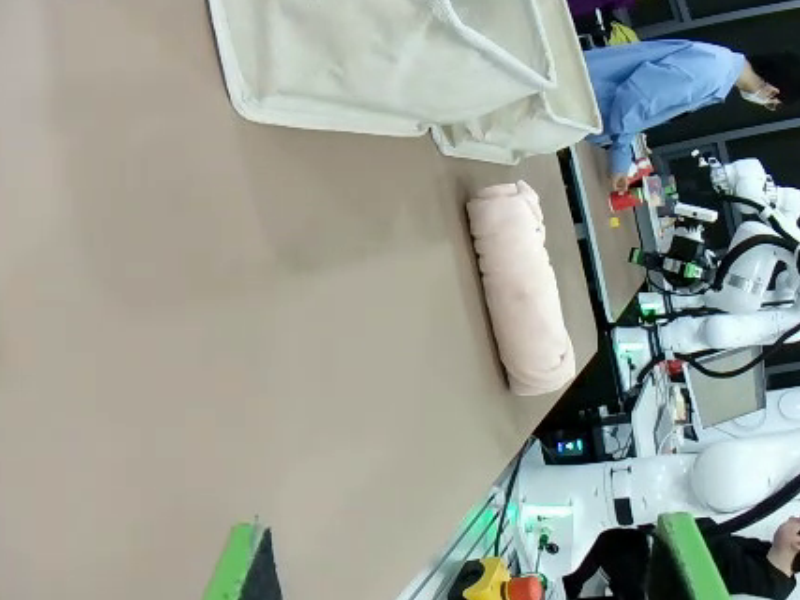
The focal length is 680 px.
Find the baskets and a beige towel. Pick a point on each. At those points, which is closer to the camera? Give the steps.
Baskets: pixel (381, 19), depth ≈ 32.6 cm
Beige towel: pixel (523, 285), depth ≈ 66.3 cm
Depths: 32.6 < 66.3
Closer to the camera: baskets
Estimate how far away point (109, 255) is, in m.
0.269
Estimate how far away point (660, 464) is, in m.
1.039
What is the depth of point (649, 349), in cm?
220.3
